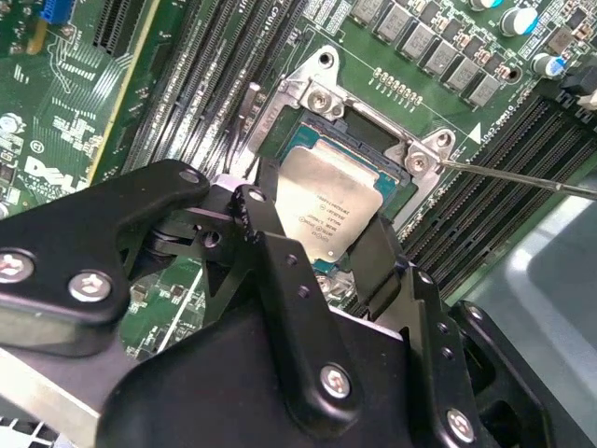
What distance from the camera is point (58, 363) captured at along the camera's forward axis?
5.7cm

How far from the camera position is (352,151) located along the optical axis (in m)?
0.146

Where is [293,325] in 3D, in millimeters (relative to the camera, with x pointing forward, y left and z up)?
(68, 1, -19)

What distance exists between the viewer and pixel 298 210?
0.481 feet

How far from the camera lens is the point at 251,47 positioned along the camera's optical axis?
132 millimetres

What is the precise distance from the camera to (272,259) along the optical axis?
83mm

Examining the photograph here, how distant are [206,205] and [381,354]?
6.2 centimetres

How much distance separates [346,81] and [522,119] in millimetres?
69

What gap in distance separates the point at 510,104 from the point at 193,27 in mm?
122

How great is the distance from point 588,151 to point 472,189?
47 millimetres

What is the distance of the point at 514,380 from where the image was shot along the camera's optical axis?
9.3 centimetres

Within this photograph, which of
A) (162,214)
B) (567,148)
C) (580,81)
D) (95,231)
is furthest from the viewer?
(567,148)

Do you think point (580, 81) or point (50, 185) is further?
point (50, 185)

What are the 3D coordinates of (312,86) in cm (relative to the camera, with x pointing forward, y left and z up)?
(13.5, -0.6, 5.0)

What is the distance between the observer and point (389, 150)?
0.488 feet

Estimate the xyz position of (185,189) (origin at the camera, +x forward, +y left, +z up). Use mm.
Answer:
(99, 30, 9)

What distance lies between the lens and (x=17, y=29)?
112mm

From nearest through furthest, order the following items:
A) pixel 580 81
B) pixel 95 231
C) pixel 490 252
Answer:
1. pixel 95 231
2. pixel 580 81
3. pixel 490 252

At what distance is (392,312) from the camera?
0.112 meters

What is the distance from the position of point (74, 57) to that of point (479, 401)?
6.80 inches

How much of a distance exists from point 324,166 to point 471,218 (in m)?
0.074

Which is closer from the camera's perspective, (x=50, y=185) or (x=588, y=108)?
(x=588, y=108)

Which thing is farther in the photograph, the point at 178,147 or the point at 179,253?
the point at 178,147
